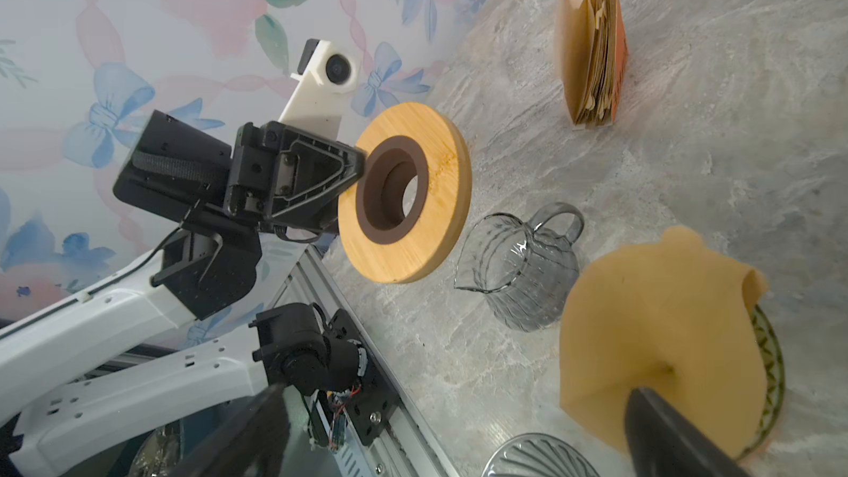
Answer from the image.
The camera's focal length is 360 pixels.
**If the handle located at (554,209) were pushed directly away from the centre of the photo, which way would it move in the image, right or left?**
right

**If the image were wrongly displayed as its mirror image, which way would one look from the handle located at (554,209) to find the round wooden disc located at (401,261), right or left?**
right

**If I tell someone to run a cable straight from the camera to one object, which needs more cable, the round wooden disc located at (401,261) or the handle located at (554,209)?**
the handle

